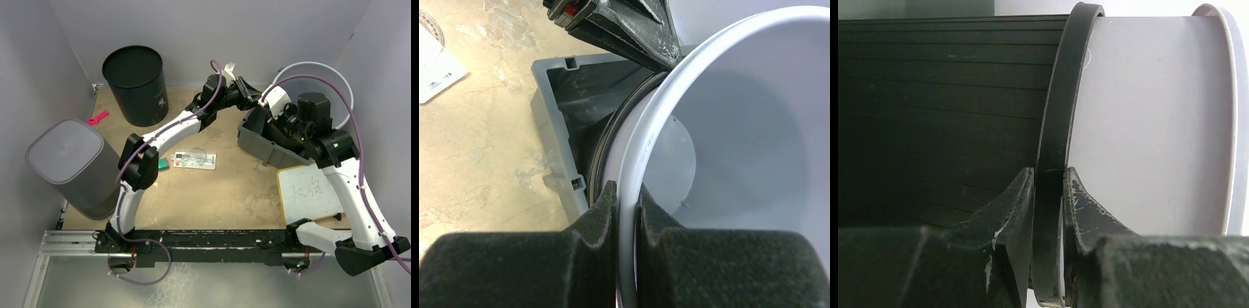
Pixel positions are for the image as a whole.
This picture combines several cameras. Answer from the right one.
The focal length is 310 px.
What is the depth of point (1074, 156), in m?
0.15
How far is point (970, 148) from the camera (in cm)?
16.6
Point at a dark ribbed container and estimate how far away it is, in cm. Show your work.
Position in the image: (926, 110)
Endpoints: (937, 19), (937, 227)
Apparent span = 227 - 19 = 208 px
Real span ≈ 12.8 cm
Depth = focal length × real span / apparent span = 310 × 12.8 / 208 = 19.1 cm
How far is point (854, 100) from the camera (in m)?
0.19
